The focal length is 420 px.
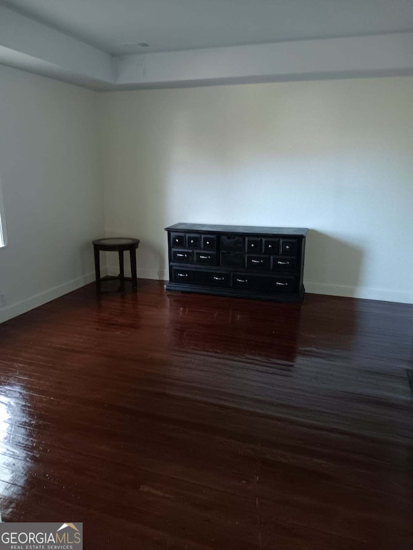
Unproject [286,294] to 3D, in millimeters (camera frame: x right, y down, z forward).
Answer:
(898, 216, 4664)

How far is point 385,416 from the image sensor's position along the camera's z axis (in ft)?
8.44

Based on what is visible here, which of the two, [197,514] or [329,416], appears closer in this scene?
[197,514]

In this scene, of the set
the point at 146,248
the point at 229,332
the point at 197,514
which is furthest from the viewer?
the point at 146,248

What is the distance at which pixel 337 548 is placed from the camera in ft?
5.59

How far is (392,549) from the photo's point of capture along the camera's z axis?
1700 millimetres

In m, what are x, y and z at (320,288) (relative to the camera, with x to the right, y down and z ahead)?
(1.36, 0.16, 5.00)

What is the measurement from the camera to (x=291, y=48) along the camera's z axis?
4.08 meters

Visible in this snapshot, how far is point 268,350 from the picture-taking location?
3.50 meters

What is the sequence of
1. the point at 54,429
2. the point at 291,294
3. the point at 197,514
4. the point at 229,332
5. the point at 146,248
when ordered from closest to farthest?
the point at 197,514
the point at 54,429
the point at 229,332
the point at 291,294
the point at 146,248

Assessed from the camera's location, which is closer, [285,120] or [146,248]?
[285,120]

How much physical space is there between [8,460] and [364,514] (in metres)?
1.79

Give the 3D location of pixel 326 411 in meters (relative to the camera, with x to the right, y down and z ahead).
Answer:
(0.76, 0.86, 2.64)

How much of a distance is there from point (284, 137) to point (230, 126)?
662mm

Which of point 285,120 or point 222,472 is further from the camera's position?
point 285,120

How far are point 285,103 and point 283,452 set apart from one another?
377 cm

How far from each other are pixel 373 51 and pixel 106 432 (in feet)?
13.0

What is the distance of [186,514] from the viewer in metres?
1.86

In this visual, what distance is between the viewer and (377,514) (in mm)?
1873

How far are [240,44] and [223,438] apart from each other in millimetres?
3697

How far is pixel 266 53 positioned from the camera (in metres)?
4.15

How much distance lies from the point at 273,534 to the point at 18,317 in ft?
10.8

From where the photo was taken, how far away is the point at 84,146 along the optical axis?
202 inches
